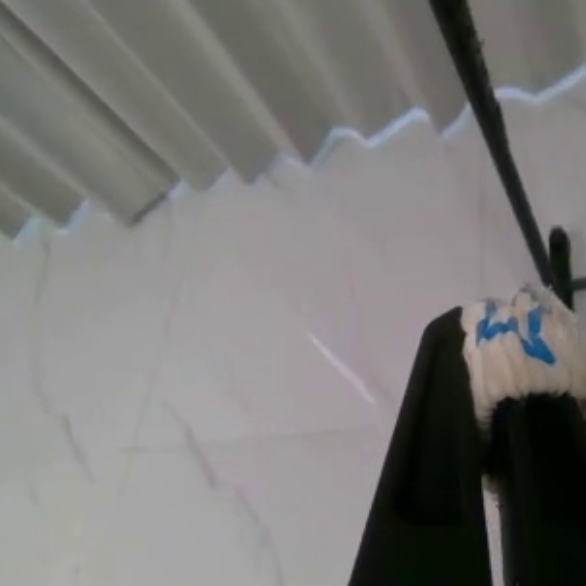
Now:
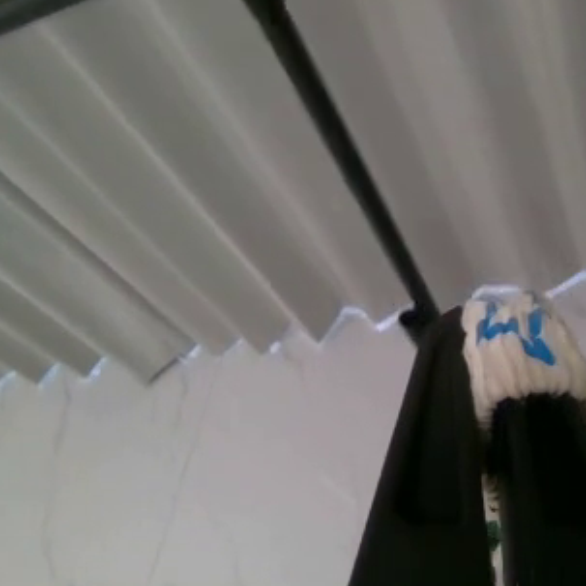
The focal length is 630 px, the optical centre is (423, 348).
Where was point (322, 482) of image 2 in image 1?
[318, 295]
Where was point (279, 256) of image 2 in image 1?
[261, 58]
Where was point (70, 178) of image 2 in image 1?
out of view
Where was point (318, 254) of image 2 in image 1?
[303, 56]
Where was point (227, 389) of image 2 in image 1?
[214, 221]
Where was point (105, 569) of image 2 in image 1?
[100, 400]
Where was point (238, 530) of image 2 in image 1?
[235, 349]
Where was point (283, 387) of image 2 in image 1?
[273, 213]
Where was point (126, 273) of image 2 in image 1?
[98, 88]
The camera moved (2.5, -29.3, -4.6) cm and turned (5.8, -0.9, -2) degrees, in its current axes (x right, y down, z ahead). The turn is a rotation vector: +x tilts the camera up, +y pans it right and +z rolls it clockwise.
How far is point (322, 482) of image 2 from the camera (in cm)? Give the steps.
Match in image 1: (318, 295)
Lens distortion: small
Corrected for the turn = (318, 295) rotated by (-5.8, 0.9, 2) degrees = (329, 356)
Parallax in y = 356 − 482 = -126 px
Pixels from centre = 356 − 348 = 8 px
Depth = (focal length × move down − pixels from centre × move ahead) / parallax = (630 × (-29.3) − 8 × (-4.6)) / (-126) = (-18459 − (-36.8)) / (-126) = -18422.2 / (-126) = 146.2 cm
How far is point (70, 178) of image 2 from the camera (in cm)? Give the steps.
Match in image 1: out of view, so can't triangulate
Depth ≈ 129.4 cm
